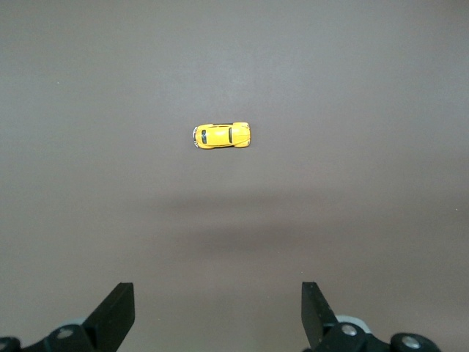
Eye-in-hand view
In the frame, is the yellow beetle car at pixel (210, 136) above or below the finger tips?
The yellow beetle car at pixel (210, 136) appears above the finger tips in the frame.
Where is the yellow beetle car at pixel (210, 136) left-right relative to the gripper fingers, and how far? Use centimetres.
3.9 cm to the left, approximately.
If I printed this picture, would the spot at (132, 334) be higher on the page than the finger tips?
No.
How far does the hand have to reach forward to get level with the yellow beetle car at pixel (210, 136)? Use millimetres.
380 mm.
